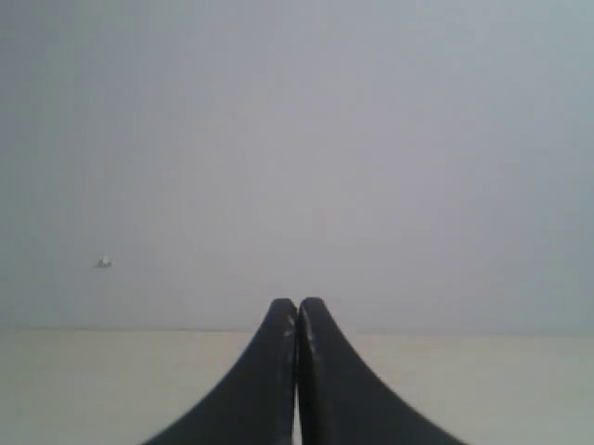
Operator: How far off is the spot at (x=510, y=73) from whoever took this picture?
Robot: In this image, the depth of the spot at (x=510, y=73) is roughly 564 mm.
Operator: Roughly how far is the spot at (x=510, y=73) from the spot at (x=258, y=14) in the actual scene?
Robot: In the real scene, the spot at (x=510, y=73) and the spot at (x=258, y=14) are separated by 321 mm, point to point.
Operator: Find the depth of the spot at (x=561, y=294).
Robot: The distance from the camera to the spot at (x=561, y=294) is 652 mm.
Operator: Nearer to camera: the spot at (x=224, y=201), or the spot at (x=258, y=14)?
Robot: Between the spot at (x=258, y=14) and the spot at (x=224, y=201), the nearer to the camera turns out to be the spot at (x=258, y=14).
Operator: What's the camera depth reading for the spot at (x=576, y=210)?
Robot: The picture puts the spot at (x=576, y=210) at a depth of 608 mm.
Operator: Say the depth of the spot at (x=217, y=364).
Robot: Looking through the camera, the spot at (x=217, y=364) is about 671 mm away.
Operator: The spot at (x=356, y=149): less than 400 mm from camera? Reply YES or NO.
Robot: NO
